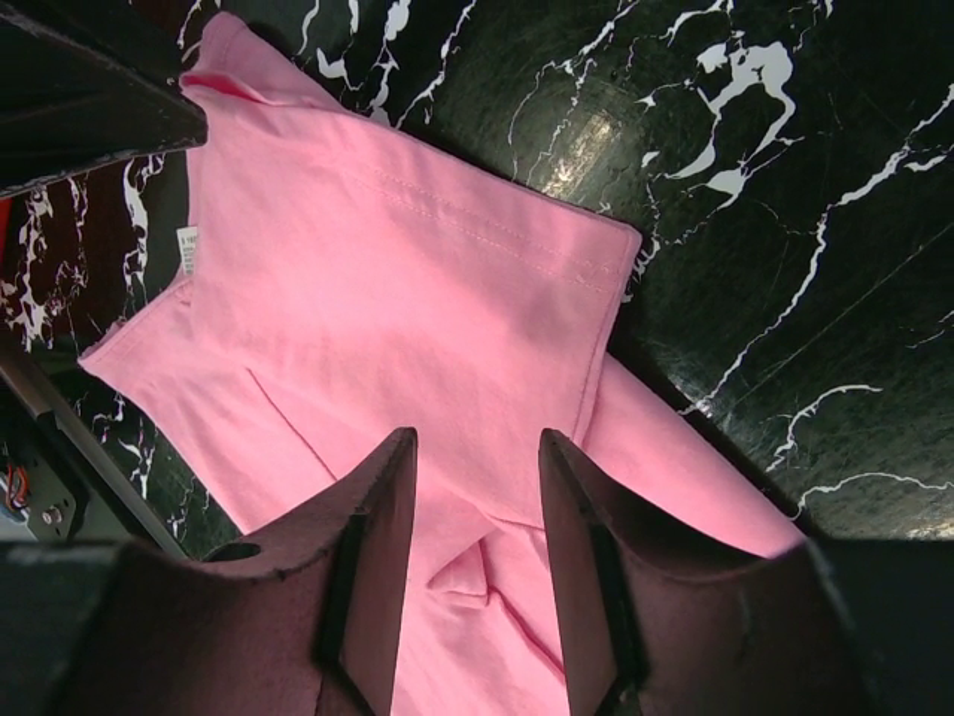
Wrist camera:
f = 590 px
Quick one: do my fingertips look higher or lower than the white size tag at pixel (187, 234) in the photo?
lower

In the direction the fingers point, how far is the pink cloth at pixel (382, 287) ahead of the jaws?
approx. 7.8cm

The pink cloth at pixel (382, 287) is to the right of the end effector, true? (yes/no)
no

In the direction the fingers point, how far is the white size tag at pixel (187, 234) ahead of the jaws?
approx. 15.0cm

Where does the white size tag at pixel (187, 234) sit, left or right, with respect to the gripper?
left

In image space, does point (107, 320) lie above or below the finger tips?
above

